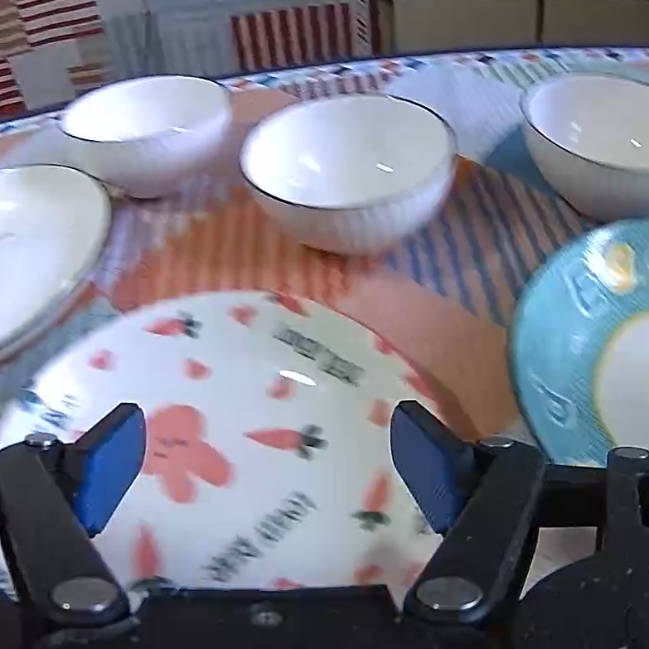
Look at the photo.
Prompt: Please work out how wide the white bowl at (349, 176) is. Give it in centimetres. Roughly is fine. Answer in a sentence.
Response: The breadth of the white bowl at (349, 176) is about 11 centimetres.

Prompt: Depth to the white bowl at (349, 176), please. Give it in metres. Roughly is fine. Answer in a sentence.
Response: The white bowl at (349, 176) has a depth from the camera of 0.38 metres.

